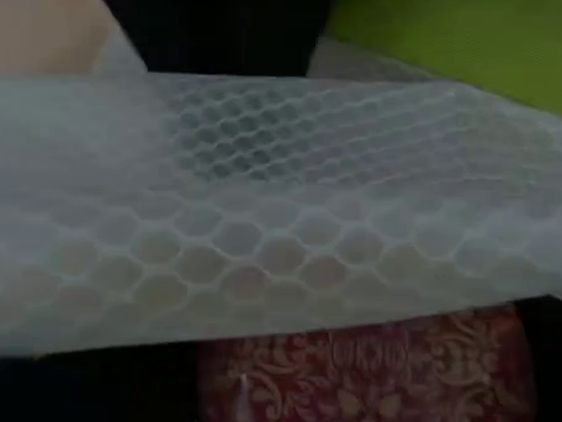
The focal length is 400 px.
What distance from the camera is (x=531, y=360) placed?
73mm

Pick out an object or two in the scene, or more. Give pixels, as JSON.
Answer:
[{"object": "mesh", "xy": [281, 235]}]

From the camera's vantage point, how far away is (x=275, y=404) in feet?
0.226

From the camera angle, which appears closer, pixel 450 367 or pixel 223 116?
pixel 450 367

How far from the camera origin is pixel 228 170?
0.317 feet

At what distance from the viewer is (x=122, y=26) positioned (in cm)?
8.8

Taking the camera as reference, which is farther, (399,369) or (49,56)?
(49,56)

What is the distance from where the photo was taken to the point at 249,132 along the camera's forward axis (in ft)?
0.318

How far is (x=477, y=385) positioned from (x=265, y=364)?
0.124ft

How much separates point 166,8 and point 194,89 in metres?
0.018

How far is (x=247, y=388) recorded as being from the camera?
0.230ft

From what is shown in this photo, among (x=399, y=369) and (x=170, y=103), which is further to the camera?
(x=170, y=103)

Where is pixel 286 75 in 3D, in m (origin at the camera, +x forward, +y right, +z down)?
(0.096, 0.001, -0.032)

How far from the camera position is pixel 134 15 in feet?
0.281

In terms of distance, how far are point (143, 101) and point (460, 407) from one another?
0.302ft

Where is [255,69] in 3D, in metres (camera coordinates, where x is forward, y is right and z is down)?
(0.090, -0.006, -0.032)

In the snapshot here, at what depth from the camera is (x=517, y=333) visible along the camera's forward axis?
73 millimetres
